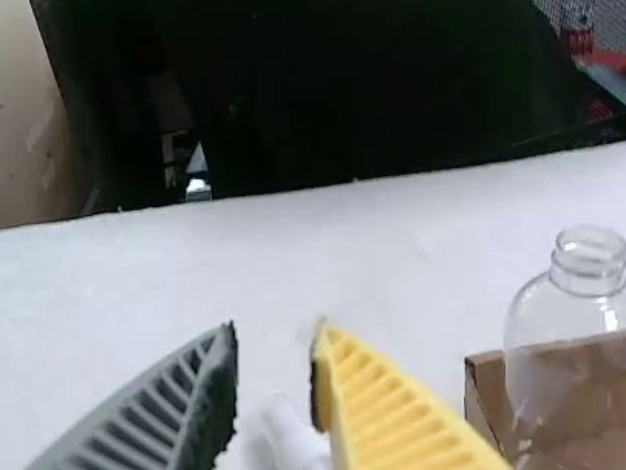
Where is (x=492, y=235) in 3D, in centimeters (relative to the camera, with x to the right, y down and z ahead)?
(10.2, 0.0, 40.0)

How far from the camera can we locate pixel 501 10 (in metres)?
0.557

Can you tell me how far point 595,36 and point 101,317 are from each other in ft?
1.528

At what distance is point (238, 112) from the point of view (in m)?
0.645

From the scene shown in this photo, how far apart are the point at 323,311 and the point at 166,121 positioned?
168.4cm

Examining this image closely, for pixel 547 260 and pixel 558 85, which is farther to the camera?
pixel 558 85

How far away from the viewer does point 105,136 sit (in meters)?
1.753

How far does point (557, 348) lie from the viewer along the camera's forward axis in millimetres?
198

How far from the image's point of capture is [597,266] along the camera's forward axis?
0.192 metres

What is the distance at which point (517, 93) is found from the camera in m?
0.627

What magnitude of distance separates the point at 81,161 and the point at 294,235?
126.2 centimetres

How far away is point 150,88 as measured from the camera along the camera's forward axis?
1.893 m

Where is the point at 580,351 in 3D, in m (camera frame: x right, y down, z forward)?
(0.073, 0.032, 0.196)

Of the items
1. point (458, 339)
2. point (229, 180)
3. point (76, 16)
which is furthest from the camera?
point (76, 16)

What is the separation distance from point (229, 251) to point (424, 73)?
276 millimetres

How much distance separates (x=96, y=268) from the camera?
0.419 m

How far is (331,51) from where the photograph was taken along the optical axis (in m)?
0.580

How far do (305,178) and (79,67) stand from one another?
1135 mm

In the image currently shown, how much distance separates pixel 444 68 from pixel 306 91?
0.121 meters

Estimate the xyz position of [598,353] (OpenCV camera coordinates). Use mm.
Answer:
(78, 32, 195)

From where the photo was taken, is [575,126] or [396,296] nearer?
[396,296]

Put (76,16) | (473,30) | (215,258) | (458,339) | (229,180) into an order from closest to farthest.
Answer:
1. (458,339)
2. (215,258)
3. (473,30)
4. (229,180)
5. (76,16)

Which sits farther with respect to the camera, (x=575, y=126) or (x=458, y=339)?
(x=575, y=126)
